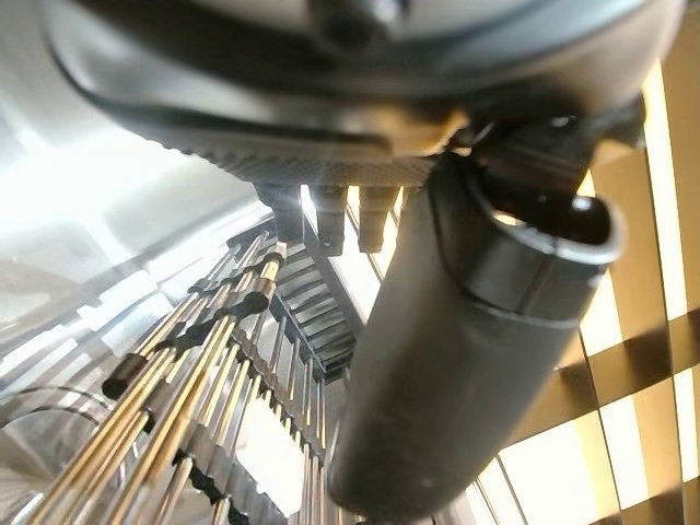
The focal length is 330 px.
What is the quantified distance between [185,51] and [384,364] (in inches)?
2.33

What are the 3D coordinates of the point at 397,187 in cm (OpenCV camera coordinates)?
(0.9, -2.5, 9.3)

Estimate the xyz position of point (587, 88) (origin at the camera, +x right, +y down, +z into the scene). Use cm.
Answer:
(3.3, -2.8, 4.9)

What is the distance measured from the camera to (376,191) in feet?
0.327

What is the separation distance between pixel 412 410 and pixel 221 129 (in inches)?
2.41

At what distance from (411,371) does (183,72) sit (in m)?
0.060

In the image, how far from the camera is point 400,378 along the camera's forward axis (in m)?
0.062

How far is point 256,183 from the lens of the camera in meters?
0.083

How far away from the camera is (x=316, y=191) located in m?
0.103

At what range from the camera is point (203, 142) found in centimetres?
6.2

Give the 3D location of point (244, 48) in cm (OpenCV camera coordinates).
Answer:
(-1.6, -3.1, 4.5)

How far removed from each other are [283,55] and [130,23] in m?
0.021

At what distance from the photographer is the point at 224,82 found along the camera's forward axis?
0.049 m

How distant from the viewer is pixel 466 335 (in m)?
0.054

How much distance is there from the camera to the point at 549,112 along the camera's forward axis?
0.051m

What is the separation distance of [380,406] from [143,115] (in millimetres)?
68

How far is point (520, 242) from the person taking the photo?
4.7 centimetres

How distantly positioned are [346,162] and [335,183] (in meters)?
0.013
